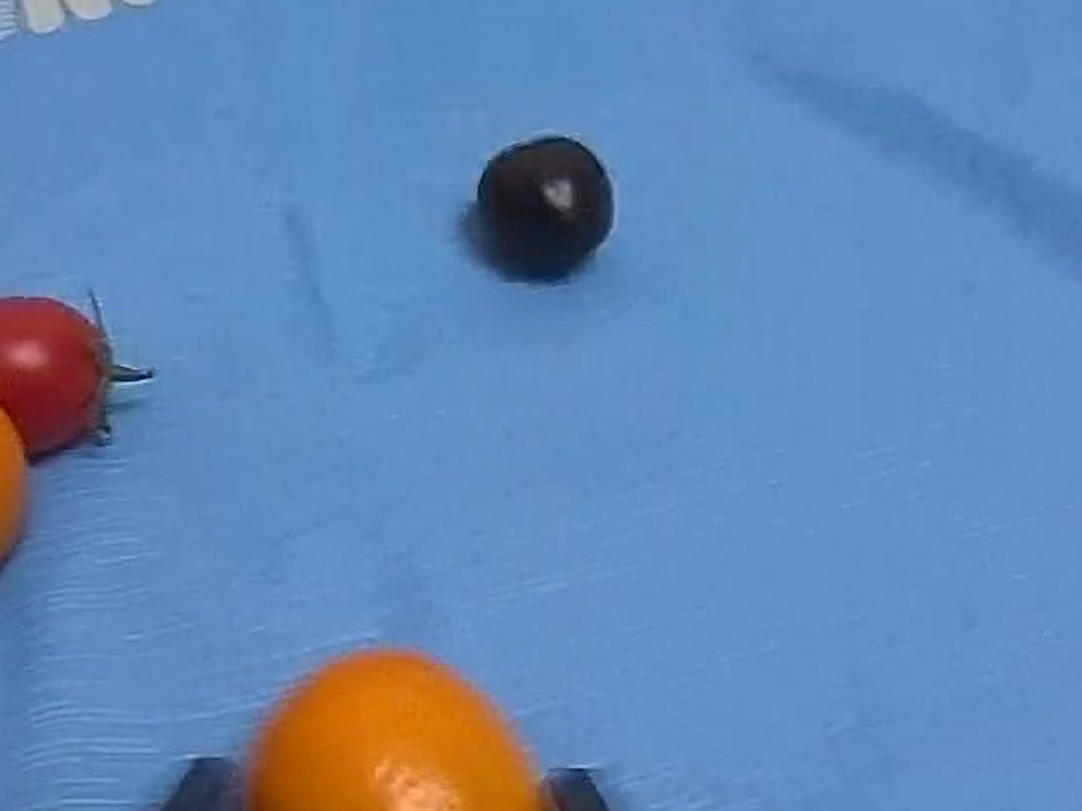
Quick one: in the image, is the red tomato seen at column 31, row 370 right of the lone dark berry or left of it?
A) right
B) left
B) left

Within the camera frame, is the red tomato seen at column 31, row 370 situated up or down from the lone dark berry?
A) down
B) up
A) down

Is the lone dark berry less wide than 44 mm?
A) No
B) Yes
B) Yes

